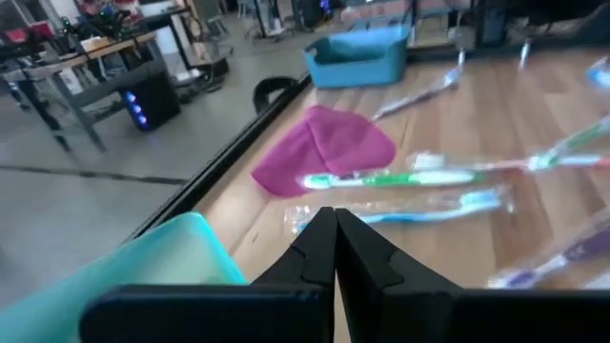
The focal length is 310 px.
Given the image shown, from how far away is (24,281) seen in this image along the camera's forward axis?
1.773 metres

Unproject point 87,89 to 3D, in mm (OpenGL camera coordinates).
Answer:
(-2317, 896, -3217)

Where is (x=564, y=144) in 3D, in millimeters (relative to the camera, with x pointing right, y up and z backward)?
(276, 32, -326)

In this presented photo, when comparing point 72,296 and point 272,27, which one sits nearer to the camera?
point 72,296

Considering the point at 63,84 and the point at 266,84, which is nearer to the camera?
the point at 266,84

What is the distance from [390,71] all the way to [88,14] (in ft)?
12.550

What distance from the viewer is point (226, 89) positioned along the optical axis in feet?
13.886

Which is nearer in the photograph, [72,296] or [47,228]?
[72,296]

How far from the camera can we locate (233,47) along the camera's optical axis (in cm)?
594.5

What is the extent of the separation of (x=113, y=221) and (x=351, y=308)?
2.448m

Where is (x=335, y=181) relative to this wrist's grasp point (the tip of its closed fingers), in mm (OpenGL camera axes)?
(23, 11, -242)

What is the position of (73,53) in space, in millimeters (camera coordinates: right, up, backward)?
(-2341, 1207, -3062)

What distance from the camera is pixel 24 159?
3.554 m

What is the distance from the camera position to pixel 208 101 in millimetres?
3951

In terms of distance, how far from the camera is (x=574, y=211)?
257 millimetres

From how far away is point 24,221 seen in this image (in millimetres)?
2373

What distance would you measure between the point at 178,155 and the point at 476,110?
2.731 m

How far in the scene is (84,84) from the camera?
10.953 ft

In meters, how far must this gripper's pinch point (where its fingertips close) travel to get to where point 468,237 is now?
0.198

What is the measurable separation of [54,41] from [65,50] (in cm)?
10.5

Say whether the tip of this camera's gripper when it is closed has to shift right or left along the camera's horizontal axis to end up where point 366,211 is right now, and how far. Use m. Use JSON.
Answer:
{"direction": "right", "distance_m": 0.048}

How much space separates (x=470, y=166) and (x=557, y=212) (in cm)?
9.0

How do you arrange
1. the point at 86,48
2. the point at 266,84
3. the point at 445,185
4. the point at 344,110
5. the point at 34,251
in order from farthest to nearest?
the point at 86,48 → the point at 34,251 → the point at 266,84 → the point at 344,110 → the point at 445,185

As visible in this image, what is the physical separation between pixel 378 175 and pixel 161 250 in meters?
0.229

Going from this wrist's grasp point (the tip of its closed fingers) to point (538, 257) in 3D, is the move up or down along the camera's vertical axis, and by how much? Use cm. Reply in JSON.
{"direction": "down", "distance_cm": 4.4}

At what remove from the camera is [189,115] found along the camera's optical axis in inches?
143.23

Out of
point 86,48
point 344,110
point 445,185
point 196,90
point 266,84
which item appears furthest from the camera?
point 196,90
